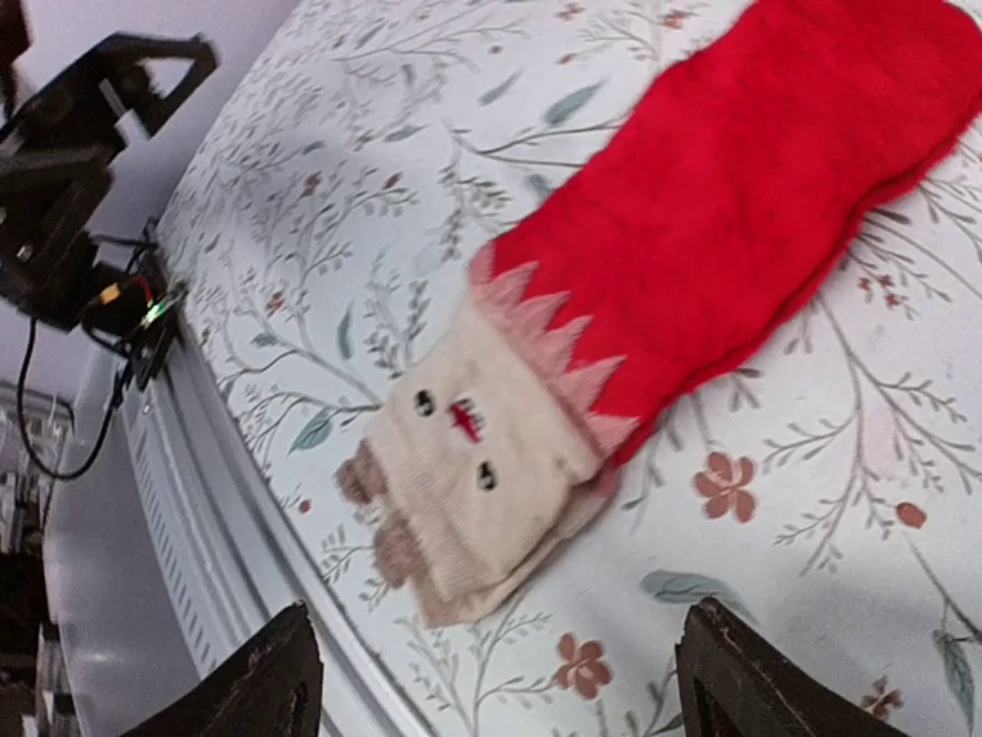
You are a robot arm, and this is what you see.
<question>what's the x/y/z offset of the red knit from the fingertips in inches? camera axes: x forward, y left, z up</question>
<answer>(1.3, -2.1, 3.5)</answer>
